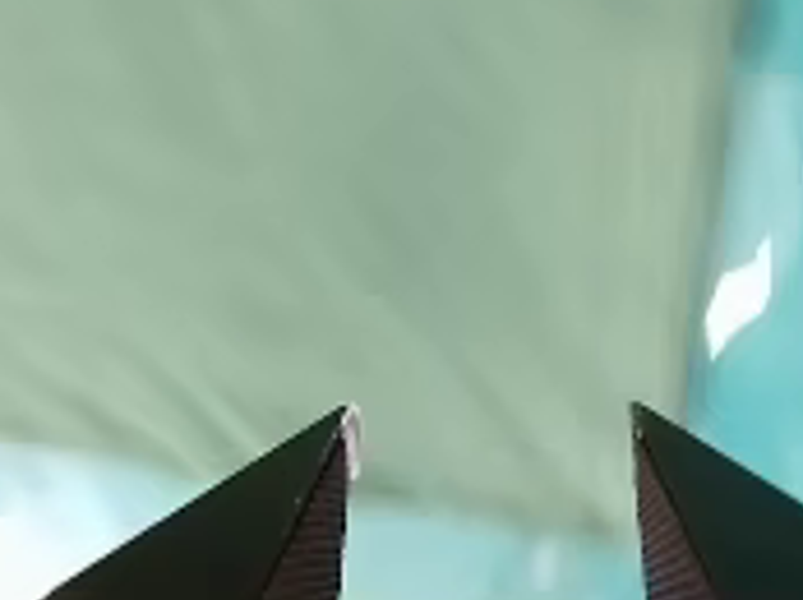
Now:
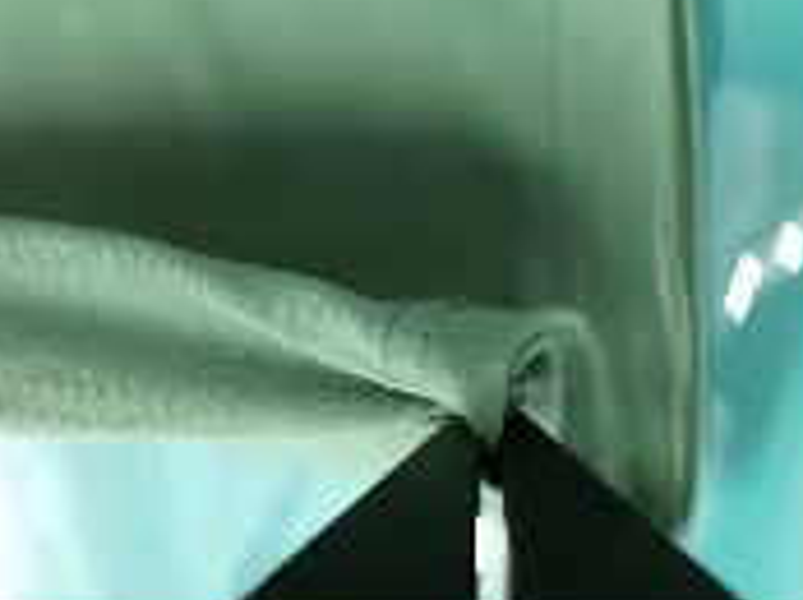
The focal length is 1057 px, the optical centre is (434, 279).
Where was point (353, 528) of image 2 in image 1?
on the gripper
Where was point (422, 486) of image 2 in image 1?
on the gripper
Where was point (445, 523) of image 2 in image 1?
on the gripper
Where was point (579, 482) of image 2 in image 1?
on the gripper
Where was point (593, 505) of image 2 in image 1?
on the gripper
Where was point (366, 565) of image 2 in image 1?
on the gripper
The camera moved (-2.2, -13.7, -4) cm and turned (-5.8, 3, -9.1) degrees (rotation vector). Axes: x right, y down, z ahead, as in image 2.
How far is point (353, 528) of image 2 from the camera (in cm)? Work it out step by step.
Same point in image 1: it moves with the camera, so can't triangulate
Estimated depth ≈ 12.2 cm
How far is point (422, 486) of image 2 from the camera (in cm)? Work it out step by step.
Same point in image 1: it moves with the camera, so can't triangulate
Estimated depth ≈ 13.4 cm
